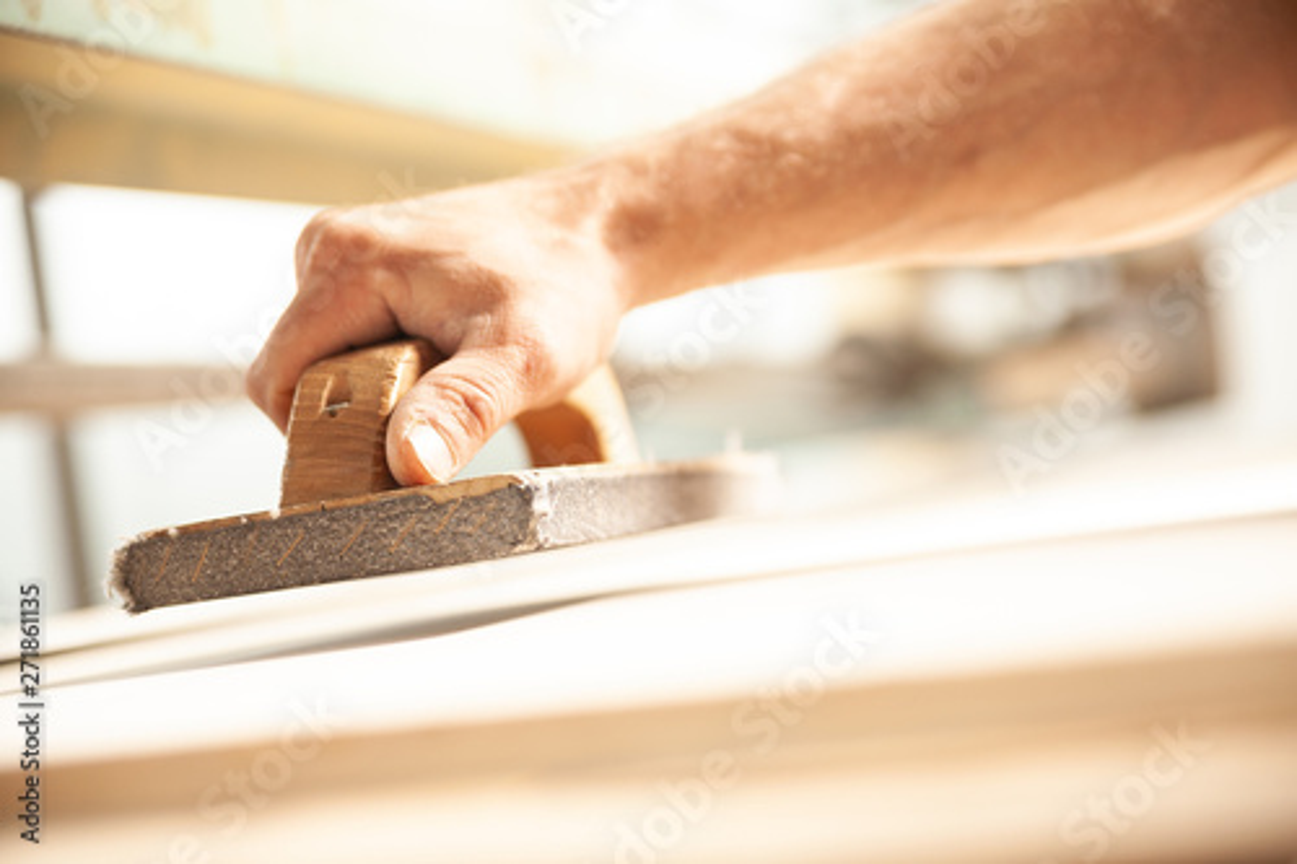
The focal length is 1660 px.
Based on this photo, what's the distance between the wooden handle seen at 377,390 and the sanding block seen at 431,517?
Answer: approx. 2 inches
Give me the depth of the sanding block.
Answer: approx. 19 inches
